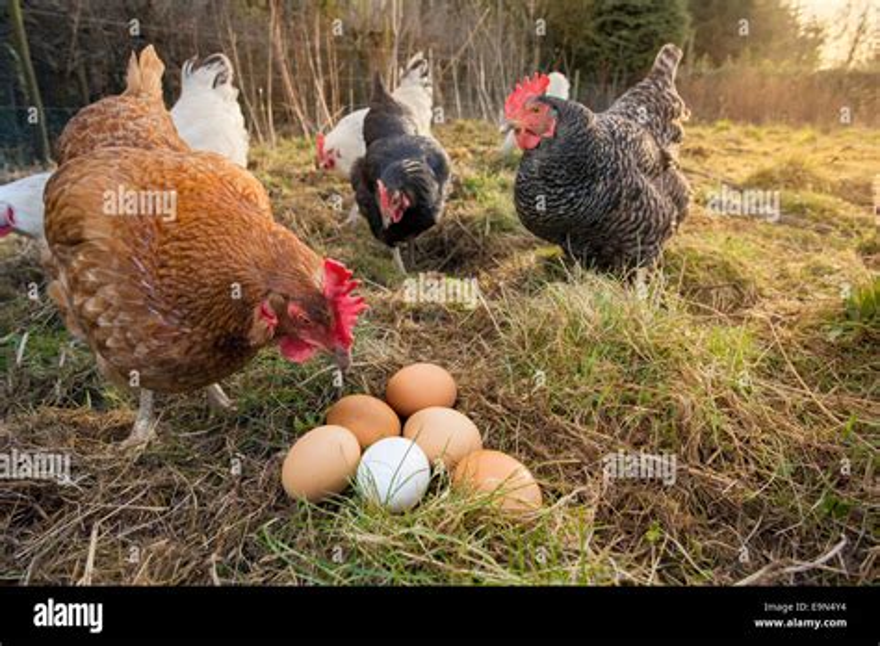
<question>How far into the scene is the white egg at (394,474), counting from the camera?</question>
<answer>around 36.6 centimetres</answer>
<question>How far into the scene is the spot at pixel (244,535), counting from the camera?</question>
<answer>around 37.3 centimetres</answer>
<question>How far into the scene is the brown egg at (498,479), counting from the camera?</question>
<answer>around 37.0 centimetres</answer>
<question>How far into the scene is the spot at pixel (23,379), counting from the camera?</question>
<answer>around 53.4 centimetres</answer>
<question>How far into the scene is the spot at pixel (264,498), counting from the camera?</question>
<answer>around 39.8 centimetres</answer>
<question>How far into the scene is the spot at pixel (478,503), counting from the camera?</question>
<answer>around 35.6 centimetres</answer>
